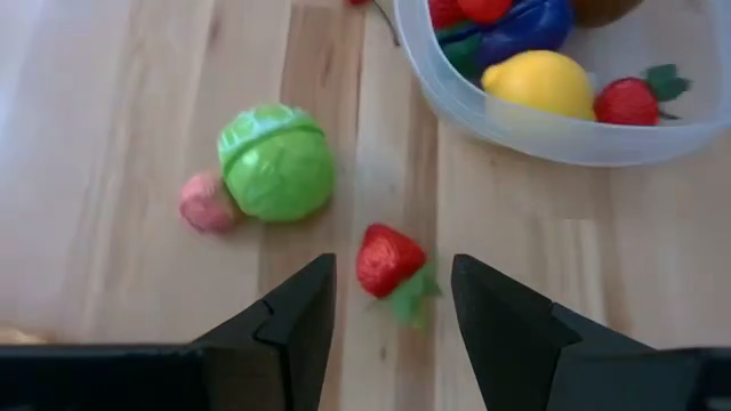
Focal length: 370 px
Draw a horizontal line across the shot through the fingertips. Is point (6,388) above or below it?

Point (6,388) appears below the fingertips in the shot.

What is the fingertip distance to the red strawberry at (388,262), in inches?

Estimated at 1.6in.

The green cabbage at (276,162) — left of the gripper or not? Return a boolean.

True

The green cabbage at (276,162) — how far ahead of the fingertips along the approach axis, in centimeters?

The green cabbage at (276,162) is 4.6cm ahead.

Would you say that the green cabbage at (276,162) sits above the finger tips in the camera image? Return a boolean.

True.

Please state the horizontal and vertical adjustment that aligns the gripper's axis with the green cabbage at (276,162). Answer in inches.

The gripper should go 1.8in to the left and 0.9in up.

